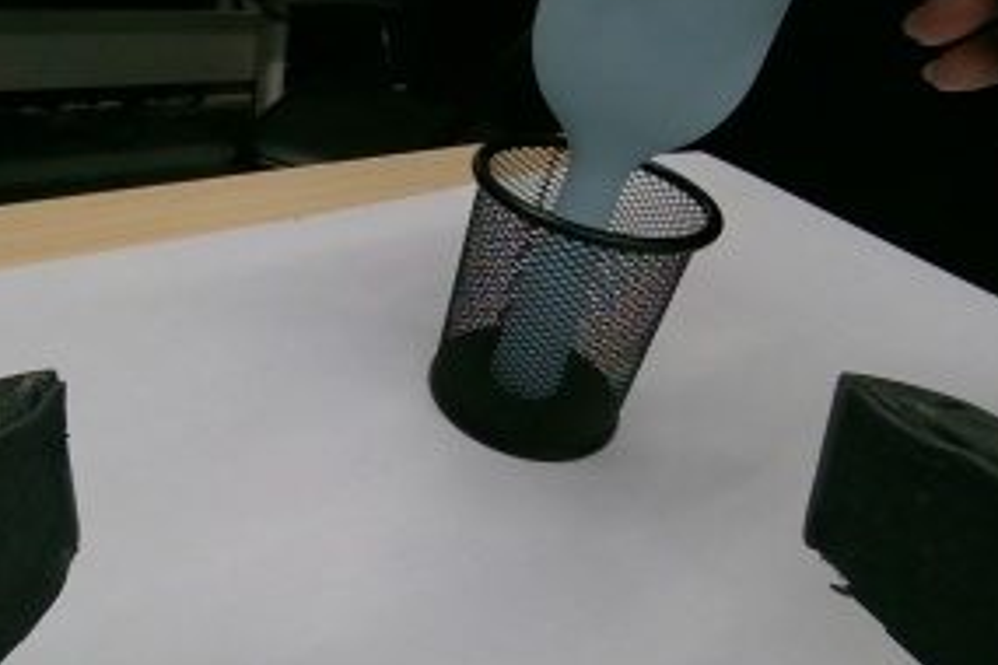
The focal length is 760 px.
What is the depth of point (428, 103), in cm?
127.3
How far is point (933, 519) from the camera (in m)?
0.074
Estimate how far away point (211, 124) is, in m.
2.105
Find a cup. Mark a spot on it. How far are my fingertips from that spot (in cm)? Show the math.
Where the fingertips would meet: at (459, 412), depth ≈ 11.2 cm
Cup: at (565, 285), depth ≈ 25.5 cm
Ahead = object depth − fingertip depth = 25.5 − 11.2 = 14.3 cm
Right of the fingertips ≈ 4.8 cm
Down from the fingertips ≈ -4.0 cm
Total distance = √(ahead² + right² + down²) = √(14.3² + 4.8² + (-4.0)²) = 15.6 cm
